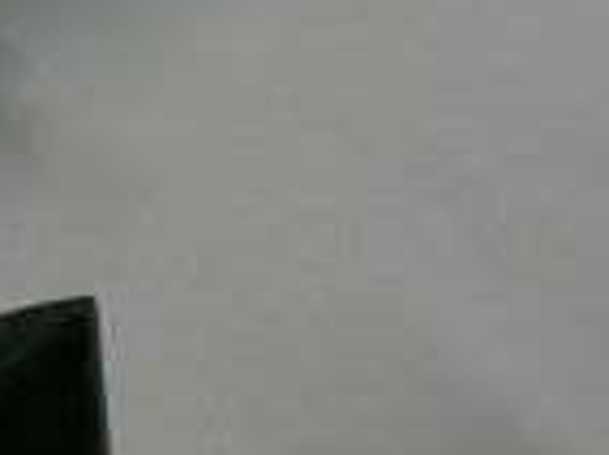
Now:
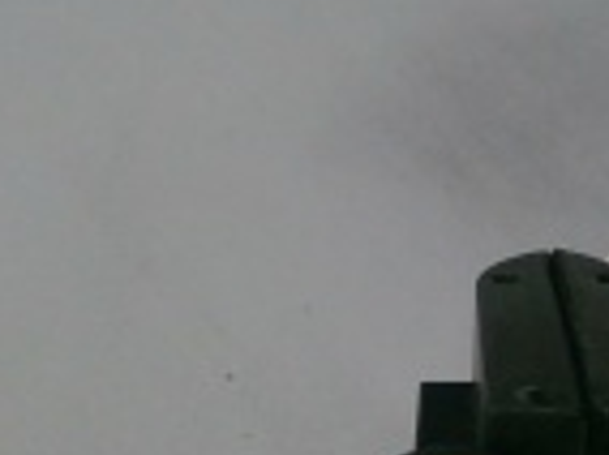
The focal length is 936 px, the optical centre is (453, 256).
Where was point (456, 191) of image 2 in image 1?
out of view
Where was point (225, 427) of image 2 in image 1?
out of view
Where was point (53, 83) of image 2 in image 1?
out of view
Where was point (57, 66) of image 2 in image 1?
out of view
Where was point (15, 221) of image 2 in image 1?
out of view
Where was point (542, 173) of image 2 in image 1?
out of view
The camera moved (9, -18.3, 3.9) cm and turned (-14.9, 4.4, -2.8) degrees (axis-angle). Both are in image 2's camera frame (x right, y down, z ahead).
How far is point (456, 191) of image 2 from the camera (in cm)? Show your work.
Same point in image 1: out of view, so can't triangulate
Estimated depth: about 20.1 cm
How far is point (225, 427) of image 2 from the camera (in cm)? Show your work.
Same point in image 1: out of view, so can't triangulate
Estimated depth: about 19.2 cm
